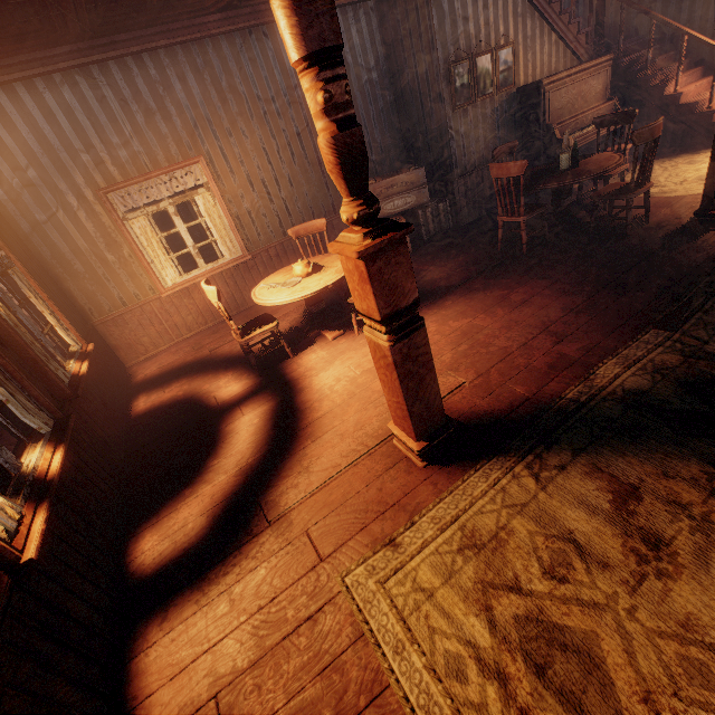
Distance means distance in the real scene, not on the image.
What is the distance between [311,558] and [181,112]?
612 cm

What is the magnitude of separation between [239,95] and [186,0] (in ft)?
4.07

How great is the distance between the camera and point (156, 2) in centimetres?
415

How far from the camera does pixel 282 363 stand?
451cm

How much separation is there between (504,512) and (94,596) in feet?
8.53

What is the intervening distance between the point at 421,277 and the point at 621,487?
395cm

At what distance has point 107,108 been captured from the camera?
4.82 m

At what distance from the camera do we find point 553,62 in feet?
22.0

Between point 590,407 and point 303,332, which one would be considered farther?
point 303,332

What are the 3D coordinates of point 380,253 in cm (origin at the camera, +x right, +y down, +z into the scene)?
(12, -54, 185)

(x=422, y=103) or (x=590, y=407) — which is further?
(x=422, y=103)

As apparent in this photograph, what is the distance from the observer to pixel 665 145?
699 cm

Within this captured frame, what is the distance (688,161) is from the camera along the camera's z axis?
6.11m

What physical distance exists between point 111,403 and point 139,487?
1.55 metres

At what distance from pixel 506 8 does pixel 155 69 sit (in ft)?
18.3

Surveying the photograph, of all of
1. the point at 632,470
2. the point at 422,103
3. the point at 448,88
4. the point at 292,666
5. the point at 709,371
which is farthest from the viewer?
the point at 422,103

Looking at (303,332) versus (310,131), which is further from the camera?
(310,131)

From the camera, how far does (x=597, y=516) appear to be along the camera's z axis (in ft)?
6.45

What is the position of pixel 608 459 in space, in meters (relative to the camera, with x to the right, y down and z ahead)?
(1.55, 0.63, 2.20)

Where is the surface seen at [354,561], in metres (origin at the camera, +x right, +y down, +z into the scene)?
(-0.02, 1.25, 2.19)

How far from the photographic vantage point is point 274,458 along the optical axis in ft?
10.3

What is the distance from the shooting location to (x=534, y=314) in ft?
12.4

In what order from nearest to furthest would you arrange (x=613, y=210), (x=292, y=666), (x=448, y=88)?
1. (x=292, y=666)
2. (x=613, y=210)
3. (x=448, y=88)
